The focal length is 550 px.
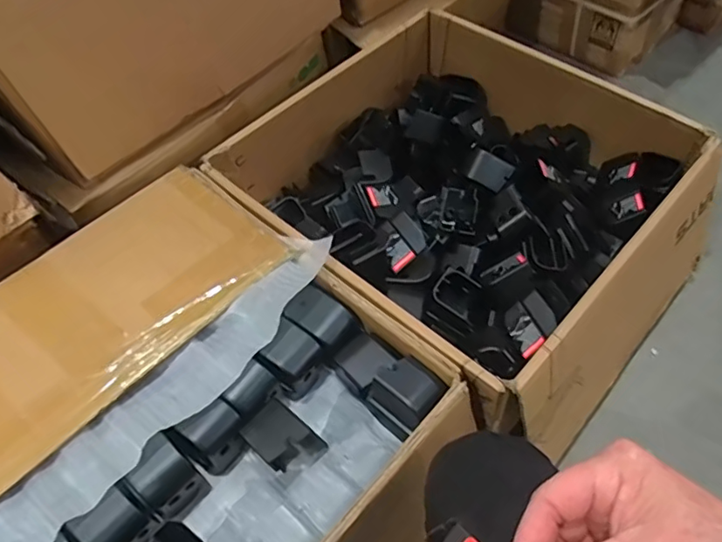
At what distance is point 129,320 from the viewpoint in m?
0.681

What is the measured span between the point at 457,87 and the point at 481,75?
0.063 metres

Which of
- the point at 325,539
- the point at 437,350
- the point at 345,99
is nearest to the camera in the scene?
the point at 325,539

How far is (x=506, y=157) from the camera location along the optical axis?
3.246ft

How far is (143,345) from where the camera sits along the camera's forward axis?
0.658 m

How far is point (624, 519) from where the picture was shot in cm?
22.2

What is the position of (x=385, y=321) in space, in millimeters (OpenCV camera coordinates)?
(30, 59, 649)

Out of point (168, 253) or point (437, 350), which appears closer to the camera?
point (437, 350)

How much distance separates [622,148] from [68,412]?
91.0 cm

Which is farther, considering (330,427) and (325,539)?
(330,427)

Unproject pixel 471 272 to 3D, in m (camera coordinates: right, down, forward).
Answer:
(0.163, 0.002, 0.799)

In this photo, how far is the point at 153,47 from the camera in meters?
0.804

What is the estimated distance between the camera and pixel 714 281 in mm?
966

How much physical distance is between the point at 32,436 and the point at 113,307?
0.535 ft

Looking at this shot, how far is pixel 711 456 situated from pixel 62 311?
0.929m

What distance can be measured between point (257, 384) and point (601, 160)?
0.746 m

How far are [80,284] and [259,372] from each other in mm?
269

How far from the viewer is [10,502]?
1.879 feet

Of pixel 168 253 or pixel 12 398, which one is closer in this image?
pixel 12 398

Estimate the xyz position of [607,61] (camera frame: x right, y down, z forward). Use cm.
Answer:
(61.1, -51.8, 132.5)

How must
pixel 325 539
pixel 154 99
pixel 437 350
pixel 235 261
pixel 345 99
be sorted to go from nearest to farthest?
pixel 325 539
pixel 437 350
pixel 235 261
pixel 154 99
pixel 345 99

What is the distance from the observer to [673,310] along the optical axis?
93.1 centimetres

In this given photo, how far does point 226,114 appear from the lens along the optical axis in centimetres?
92.5
